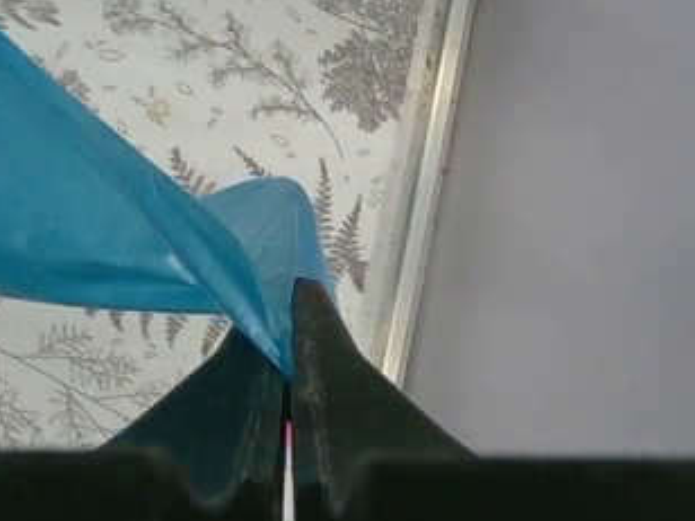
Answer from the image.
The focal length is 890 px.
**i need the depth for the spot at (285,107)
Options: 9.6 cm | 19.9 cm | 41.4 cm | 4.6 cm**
41.4 cm

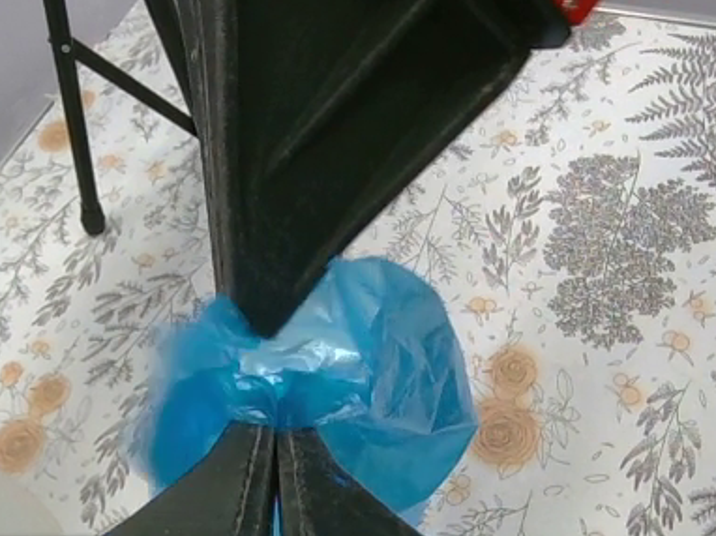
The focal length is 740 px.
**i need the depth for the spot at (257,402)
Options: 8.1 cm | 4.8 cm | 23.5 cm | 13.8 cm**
13.8 cm

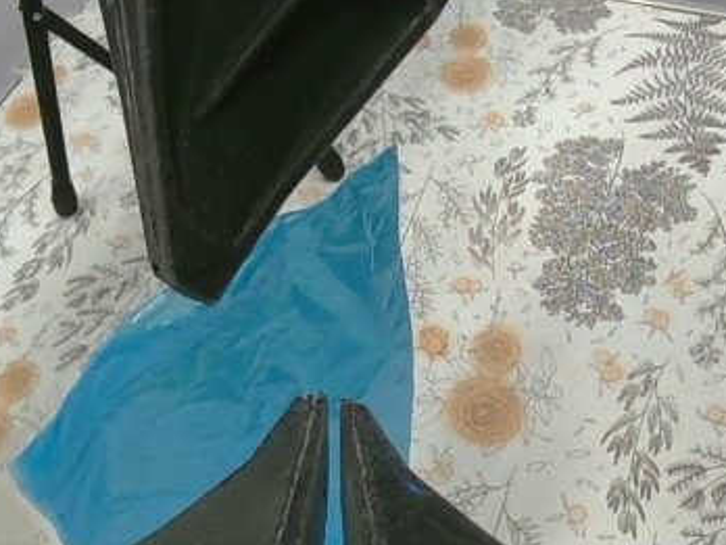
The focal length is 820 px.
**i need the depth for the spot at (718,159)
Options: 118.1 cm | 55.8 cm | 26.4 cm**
55.8 cm

